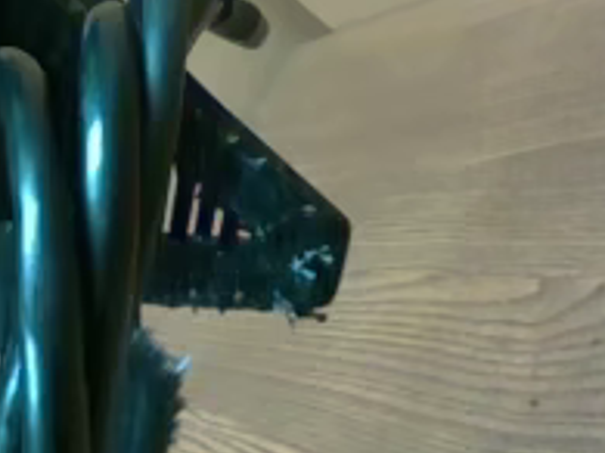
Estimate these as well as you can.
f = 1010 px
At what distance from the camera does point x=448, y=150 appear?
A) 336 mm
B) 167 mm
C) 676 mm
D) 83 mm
C)
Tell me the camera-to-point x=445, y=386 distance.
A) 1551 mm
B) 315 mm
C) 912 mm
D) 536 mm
D)
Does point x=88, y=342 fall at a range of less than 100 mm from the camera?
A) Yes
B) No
A)
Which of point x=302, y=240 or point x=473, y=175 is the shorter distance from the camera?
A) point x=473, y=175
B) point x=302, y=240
B)
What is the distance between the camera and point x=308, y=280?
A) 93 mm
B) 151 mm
B)
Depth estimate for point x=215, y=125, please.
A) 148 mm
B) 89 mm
A)
